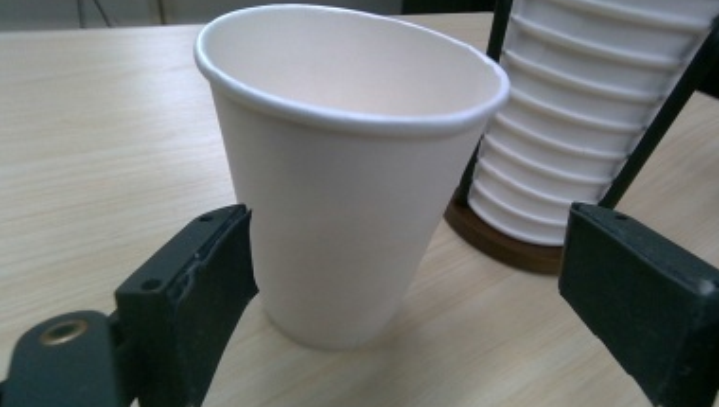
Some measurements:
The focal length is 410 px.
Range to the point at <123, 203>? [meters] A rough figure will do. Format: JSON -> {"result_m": 0.21}
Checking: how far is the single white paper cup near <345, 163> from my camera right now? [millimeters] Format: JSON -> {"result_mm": 97}
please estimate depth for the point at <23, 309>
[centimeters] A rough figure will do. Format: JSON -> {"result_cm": 16}
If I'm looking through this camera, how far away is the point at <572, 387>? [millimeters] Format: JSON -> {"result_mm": 163}
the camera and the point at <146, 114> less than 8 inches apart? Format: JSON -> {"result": false}
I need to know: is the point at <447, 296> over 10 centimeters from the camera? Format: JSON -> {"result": true}
